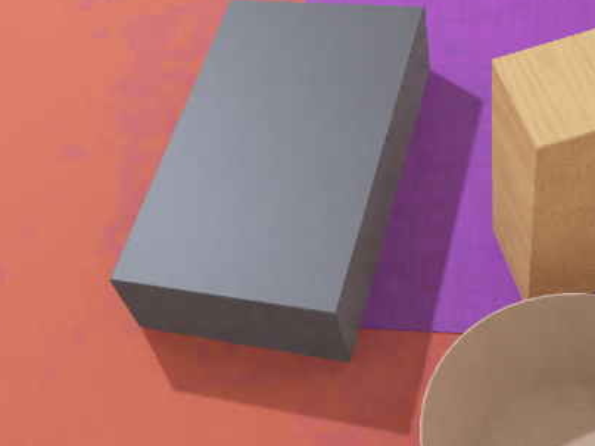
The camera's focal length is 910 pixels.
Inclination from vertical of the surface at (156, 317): 0°
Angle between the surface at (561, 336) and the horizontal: 69°
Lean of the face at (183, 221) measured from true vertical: 90°
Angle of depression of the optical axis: 53°
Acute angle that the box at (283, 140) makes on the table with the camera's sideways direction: 74°
